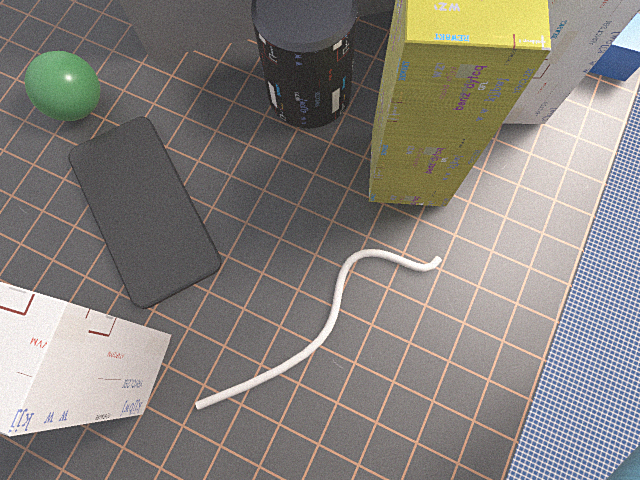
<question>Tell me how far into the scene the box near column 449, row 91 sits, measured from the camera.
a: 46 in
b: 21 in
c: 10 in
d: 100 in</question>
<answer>c</answer>
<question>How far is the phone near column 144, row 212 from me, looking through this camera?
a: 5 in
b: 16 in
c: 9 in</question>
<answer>b</answer>
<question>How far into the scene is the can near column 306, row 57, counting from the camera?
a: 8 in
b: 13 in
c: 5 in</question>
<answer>b</answer>
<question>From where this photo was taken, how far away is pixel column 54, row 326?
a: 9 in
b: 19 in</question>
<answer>a</answer>
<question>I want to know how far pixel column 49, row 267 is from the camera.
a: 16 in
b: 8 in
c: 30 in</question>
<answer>a</answer>
